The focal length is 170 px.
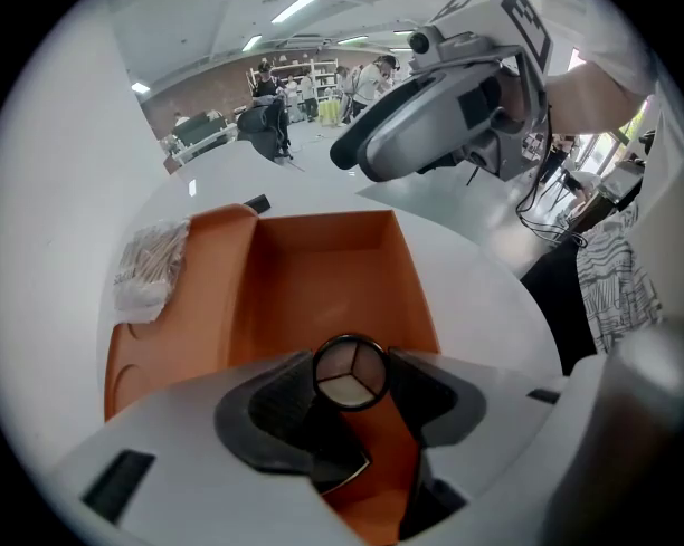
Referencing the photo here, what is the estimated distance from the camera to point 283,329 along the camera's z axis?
14.2 centimetres

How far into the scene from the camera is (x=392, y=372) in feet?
0.294

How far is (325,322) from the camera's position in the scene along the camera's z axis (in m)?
0.145

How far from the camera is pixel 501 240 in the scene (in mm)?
1196

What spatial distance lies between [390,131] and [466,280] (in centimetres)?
17.2

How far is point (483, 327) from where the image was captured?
0.441 ft

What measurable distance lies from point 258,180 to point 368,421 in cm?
39.8

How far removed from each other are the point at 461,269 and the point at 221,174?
0.525 meters

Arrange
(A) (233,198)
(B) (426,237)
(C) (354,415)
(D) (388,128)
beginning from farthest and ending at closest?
(A) (233,198)
(B) (426,237)
(C) (354,415)
(D) (388,128)

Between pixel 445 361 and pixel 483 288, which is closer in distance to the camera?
pixel 445 361

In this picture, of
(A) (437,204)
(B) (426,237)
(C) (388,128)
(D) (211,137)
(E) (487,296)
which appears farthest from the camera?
(D) (211,137)

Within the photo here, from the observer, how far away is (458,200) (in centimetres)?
146.2

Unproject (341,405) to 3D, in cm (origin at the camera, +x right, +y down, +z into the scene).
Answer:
(-0.1, 8.4, 9.2)

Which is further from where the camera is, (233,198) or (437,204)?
(437,204)

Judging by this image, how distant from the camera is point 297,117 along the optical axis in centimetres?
331.4

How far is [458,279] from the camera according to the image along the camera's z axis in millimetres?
164

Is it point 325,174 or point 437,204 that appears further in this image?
point 325,174

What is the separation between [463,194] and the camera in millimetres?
1513

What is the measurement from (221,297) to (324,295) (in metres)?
0.087

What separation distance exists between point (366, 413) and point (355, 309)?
0.280ft

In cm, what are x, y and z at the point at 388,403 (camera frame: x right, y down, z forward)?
(3.5, 10.1, 10.9)

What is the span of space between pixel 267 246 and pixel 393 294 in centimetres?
13.0

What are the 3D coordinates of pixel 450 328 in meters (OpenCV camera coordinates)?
(0.102, 0.053, 0.138)
